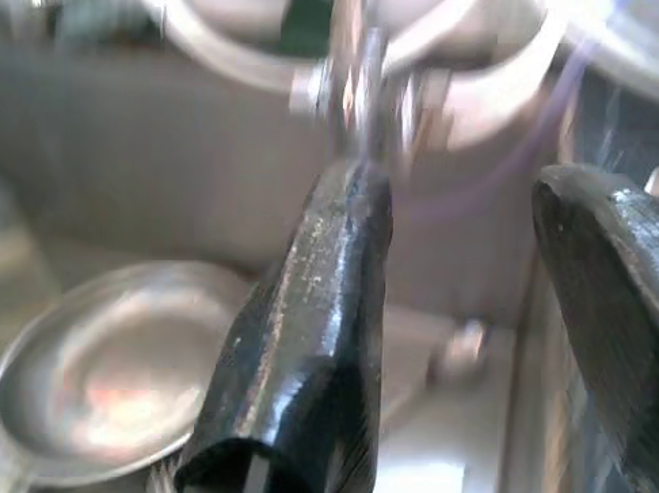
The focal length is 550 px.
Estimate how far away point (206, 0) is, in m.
0.37
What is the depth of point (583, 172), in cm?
8.3
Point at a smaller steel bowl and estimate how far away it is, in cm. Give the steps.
Position in the image: (99, 388)
Edges: (59, 485), (150, 263)
Size in the image = √((150 − 59)² + (485 − 263)²) = 240 px
Real size ≈ 18.6 cm
Distance = focal length × real size ÷ size in the image = 550 × 18.6 ÷ 240 = 42.6 cm
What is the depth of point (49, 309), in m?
0.47
